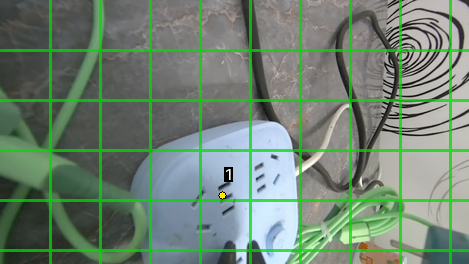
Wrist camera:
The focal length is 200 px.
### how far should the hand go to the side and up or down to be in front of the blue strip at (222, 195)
Slide 0.010 meters to the left and 0.022 meters up.

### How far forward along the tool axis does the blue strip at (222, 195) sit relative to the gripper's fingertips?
Estimated 0.009 meters.

